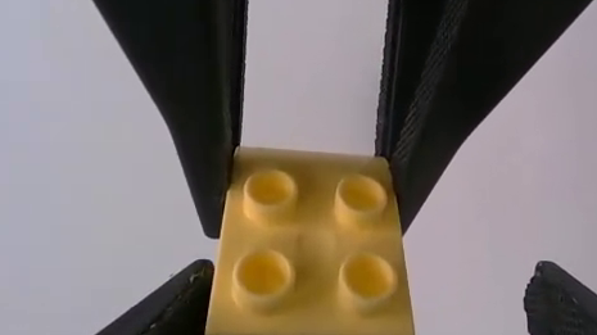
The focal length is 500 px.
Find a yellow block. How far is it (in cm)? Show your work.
Location: (313, 241)
Edge pixels: (216, 265), (405, 265)
Size in the image = 405 − 216 = 189 px
Actual size ≈ 3.0 cm
Distance from the camera = focal length × actual size / size in the image = 500 × 3.0 / 189 = 7.9 cm
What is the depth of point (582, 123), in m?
0.262
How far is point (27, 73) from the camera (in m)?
0.410
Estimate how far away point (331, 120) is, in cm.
45.6
